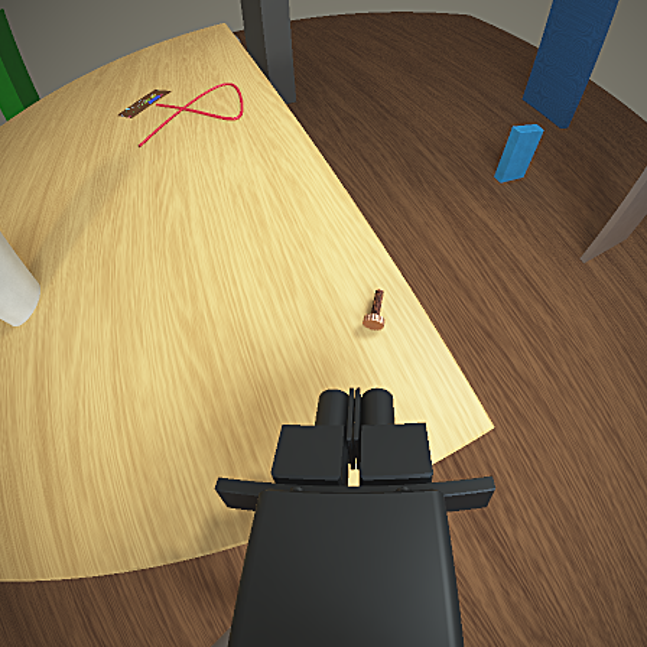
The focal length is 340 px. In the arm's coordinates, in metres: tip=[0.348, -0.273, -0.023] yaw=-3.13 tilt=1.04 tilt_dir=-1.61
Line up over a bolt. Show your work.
Bolt: pixel (374, 318)
Where the gripper would land if lowered straight down: (354, 426)
Gap right in the image ≈ 0.014 m
Gap up in the image ≈ 0.067 m
Image right, in the arm's axes = (cos(yaw), sin(yaw)) = (cos(-3.13), sin(-3.13)) = (-1.000, -0.012)
Image up, in the arm's axes = (-sin(yaw), cos(yaw)) = (0.012, -1.000)
Move = gap right × image right + gap up × image up = 0.014 × (-1.000, -0.012) + 0.067 × (0.012, -1.000) = (-0.013, -0.067) m
Goal = tip + move = (0.348, -0.273) + (-0.013, -0.067) = (0.335, -0.340) m
Length of the move = √((-0.013)² + (-0.067)²) = 0.068 m
Lined up before the move (within 0.02 m)? 0.068 ≥ 0.02, so no
